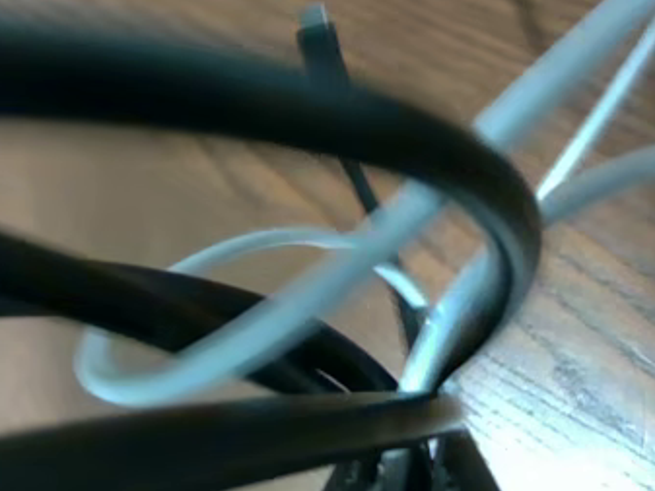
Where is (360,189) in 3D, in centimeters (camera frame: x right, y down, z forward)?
(1.4, -2.2, 24.9)

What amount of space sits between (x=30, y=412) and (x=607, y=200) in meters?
0.369

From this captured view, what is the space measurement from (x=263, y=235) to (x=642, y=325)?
0.530 feet

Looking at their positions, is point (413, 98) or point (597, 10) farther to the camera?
point (413, 98)

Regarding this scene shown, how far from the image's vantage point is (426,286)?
0.754ft

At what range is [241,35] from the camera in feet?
0.970

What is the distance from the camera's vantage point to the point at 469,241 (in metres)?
0.220

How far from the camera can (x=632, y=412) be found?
0.182 m

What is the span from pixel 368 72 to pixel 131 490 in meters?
0.215

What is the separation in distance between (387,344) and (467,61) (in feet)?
0.355

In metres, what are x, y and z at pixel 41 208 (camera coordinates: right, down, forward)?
(-0.173, -0.022, 0.405)

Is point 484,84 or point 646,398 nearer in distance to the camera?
point 646,398

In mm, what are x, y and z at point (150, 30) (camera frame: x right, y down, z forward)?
(-90, -111, 339)

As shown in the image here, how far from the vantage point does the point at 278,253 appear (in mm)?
277

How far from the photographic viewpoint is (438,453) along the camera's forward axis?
0.285 ft

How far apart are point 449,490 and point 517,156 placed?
0.154 meters

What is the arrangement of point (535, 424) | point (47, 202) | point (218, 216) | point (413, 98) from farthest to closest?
point (47, 202)
point (218, 216)
point (413, 98)
point (535, 424)

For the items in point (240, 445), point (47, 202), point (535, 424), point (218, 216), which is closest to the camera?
point (240, 445)

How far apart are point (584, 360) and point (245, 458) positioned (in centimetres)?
15.4

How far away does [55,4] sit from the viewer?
0.400 meters

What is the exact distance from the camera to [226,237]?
0.299 meters

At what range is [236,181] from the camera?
0.296 m

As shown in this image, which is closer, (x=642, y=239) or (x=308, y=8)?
(x=642, y=239)
